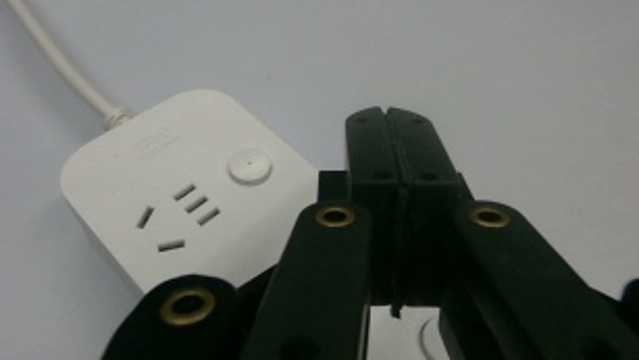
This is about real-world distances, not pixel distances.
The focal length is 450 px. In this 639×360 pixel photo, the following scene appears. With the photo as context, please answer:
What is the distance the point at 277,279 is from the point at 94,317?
12.3cm

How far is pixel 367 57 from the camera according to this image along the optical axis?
24.8cm

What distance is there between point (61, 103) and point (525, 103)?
0.751 ft

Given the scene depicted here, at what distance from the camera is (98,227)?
0.144 metres

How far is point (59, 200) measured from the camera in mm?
185

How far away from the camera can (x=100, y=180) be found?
0.154 metres

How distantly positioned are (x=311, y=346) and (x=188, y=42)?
8.91 inches

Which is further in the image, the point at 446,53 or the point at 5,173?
the point at 446,53

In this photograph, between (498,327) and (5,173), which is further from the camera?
(5,173)

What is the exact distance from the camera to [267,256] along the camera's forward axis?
14.1 centimetres

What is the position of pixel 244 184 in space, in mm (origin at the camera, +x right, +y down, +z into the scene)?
(-25, 1, 155)

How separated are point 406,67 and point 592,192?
112mm

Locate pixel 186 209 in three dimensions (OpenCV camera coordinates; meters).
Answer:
(-0.042, 0.009, 0.149)

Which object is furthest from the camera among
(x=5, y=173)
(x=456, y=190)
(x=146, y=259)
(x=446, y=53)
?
(x=446, y=53)

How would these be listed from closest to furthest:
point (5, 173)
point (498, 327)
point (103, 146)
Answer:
point (498, 327) < point (103, 146) < point (5, 173)

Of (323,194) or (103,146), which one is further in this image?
(103,146)

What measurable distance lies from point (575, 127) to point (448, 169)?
0.175 metres

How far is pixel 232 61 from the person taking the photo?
24.1cm

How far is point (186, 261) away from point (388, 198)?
7.9 cm

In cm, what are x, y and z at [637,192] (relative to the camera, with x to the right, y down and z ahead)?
(14.9, 0.6, 20.0)

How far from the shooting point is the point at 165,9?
26.4cm

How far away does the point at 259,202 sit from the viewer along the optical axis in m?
0.152

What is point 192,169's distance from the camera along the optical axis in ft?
0.518
